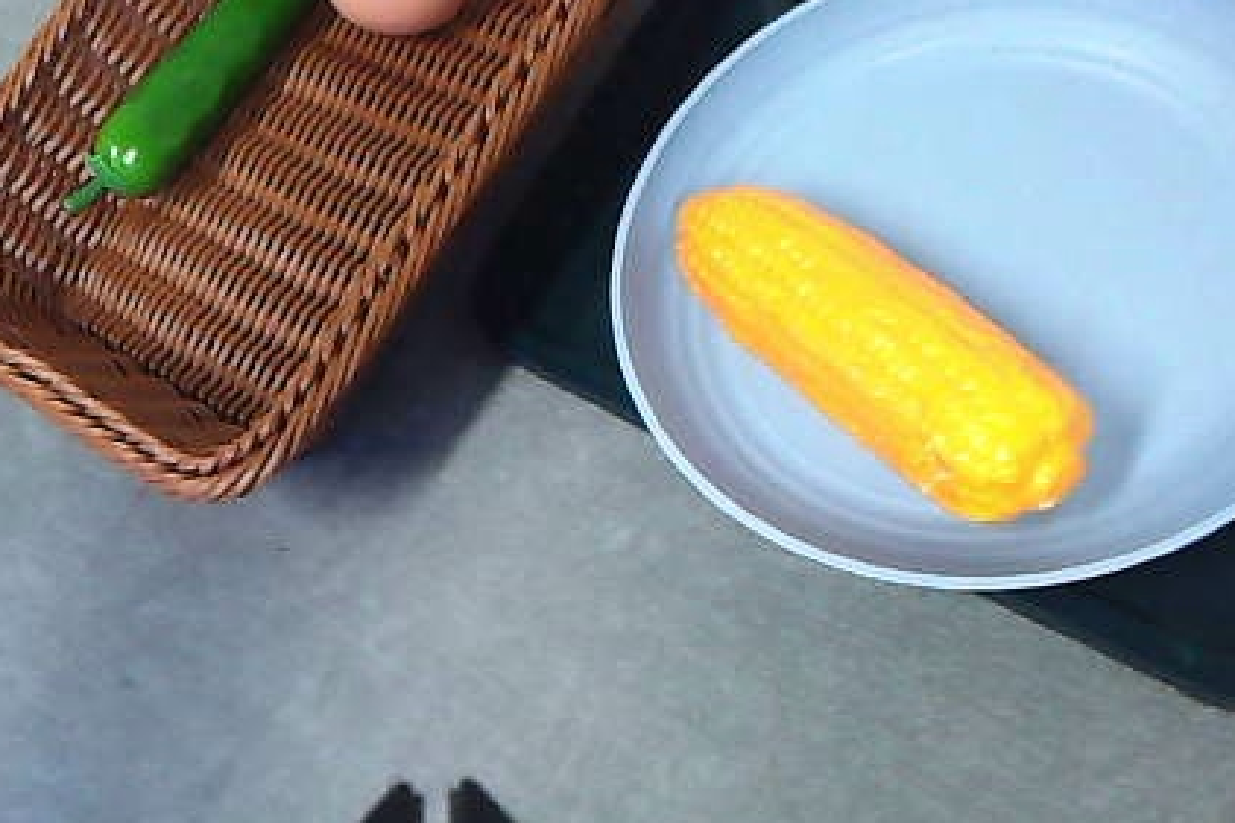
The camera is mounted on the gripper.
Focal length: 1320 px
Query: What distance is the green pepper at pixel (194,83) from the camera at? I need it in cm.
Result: roughly 48.2 cm
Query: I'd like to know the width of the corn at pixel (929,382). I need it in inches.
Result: roughly 1.7 in
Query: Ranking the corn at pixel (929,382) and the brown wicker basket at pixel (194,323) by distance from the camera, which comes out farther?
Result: the brown wicker basket
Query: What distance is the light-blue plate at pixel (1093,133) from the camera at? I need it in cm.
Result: roughly 38.3 cm
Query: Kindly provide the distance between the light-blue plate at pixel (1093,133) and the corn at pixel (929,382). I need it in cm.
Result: roughly 11.4 cm
